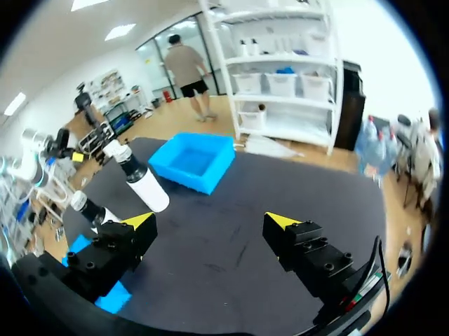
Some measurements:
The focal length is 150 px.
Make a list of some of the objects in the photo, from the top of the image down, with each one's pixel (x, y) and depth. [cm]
- black and white bottle: [255, 49], 105.9 cm
- blue cloth: [288, 70], 104.8 cm
- white plastic basket: [248, 83], 130.0 cm
- white plastic basket: [282, 85], 108.6 cm
- white plastic basket: [316, 88], 91.8 cm
- white plastic basket: [256, 119], 150.4 cm
- blue plastic bin: [196, 162], 49.3 cm
- black and white bottle: [139, 178], 29.6 cm

